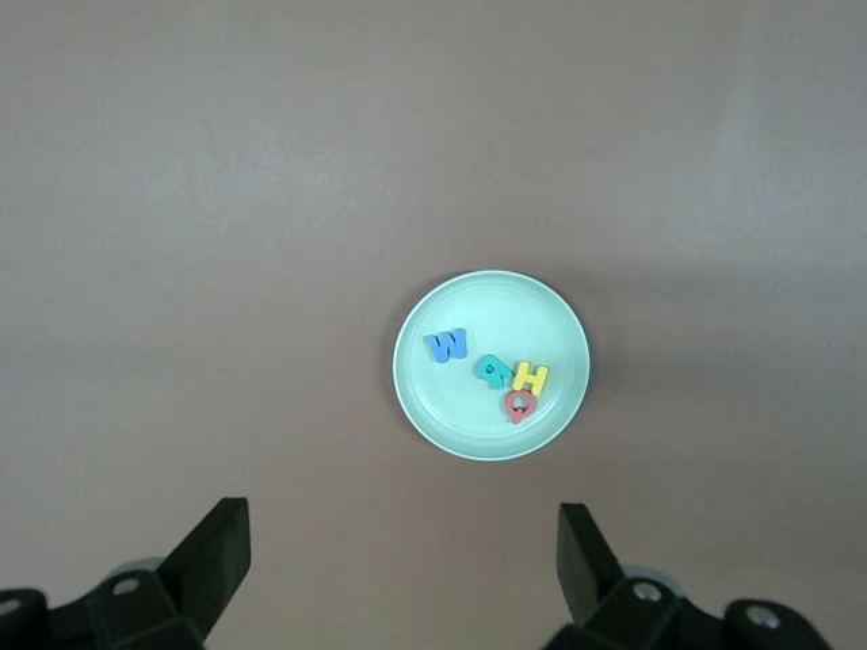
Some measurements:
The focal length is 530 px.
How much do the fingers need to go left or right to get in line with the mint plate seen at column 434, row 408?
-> 0.006 m right
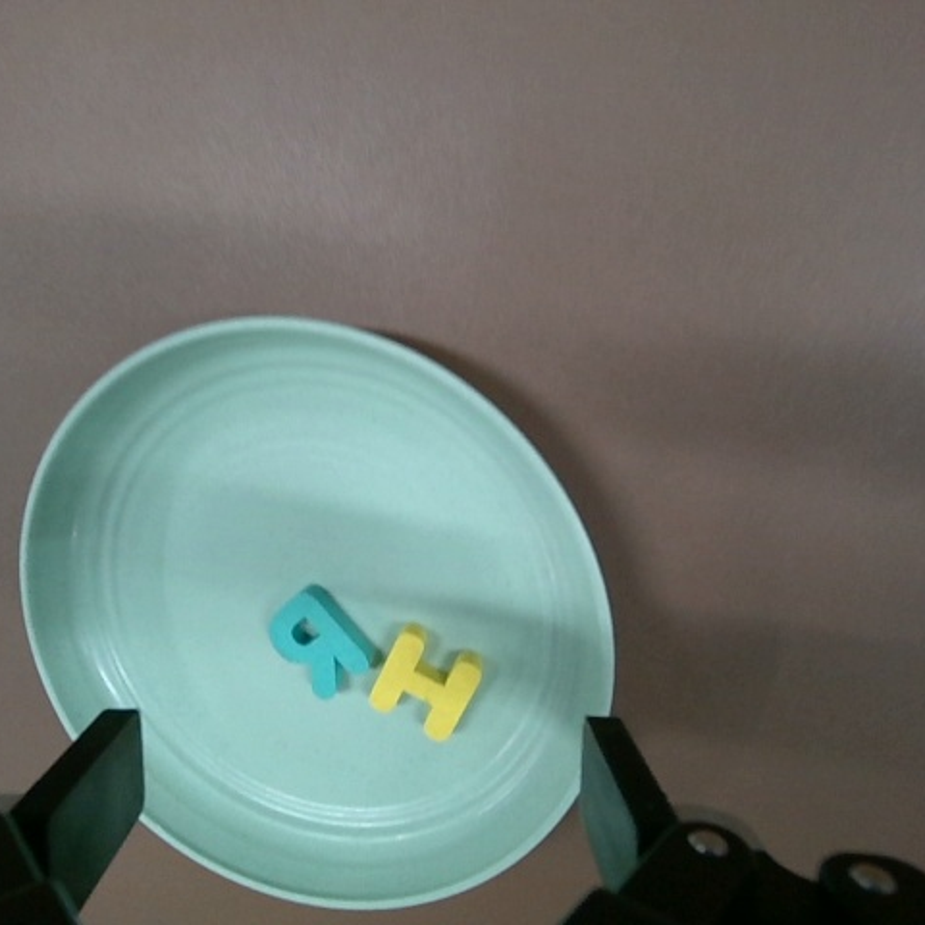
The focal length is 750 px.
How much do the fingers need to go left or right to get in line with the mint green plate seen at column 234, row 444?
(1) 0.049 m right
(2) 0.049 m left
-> 2
